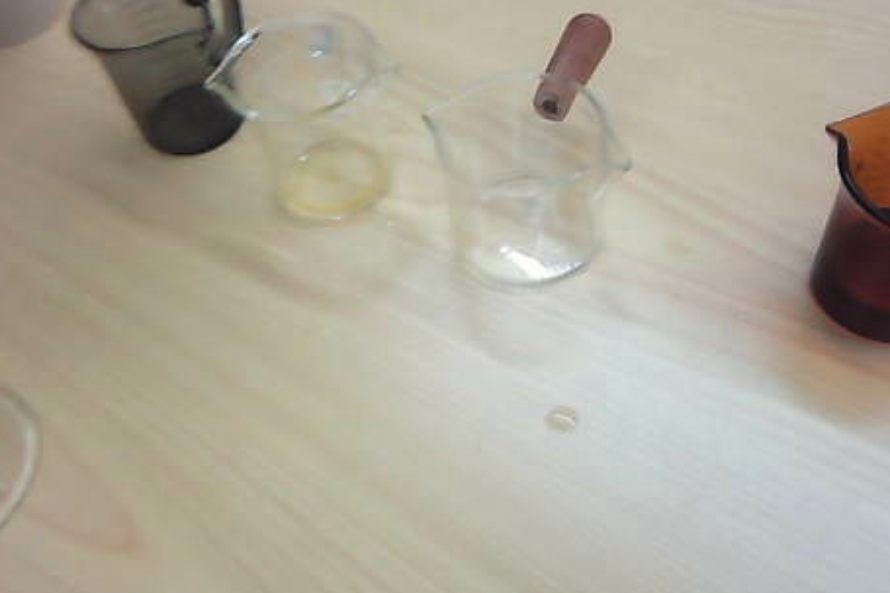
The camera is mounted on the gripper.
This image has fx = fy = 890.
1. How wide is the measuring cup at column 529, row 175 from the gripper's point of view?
7.4 centimeters.
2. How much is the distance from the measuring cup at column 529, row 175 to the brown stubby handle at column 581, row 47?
5.5 centimeters.
